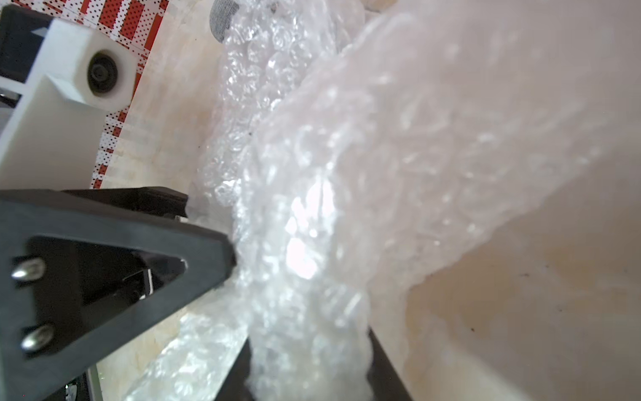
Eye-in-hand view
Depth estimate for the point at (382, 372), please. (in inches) About 3.0 in
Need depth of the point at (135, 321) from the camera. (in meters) About 0.100 m
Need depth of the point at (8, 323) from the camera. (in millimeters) About 89 mm
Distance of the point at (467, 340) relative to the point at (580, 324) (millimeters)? About 39 mm
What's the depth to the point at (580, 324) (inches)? About 4.3 in
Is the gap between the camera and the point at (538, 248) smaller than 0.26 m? Yes
